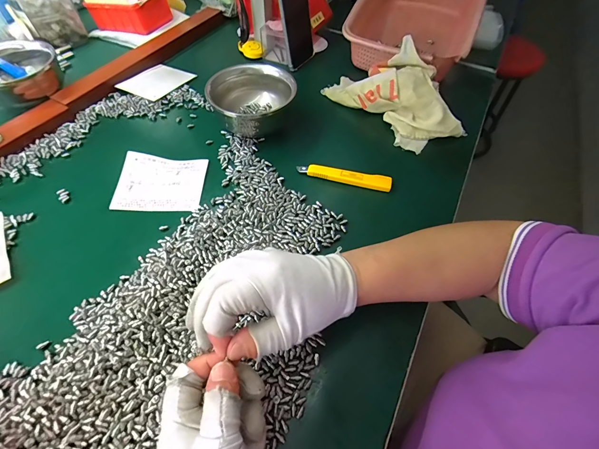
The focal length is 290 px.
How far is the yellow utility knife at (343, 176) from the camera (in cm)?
39.7
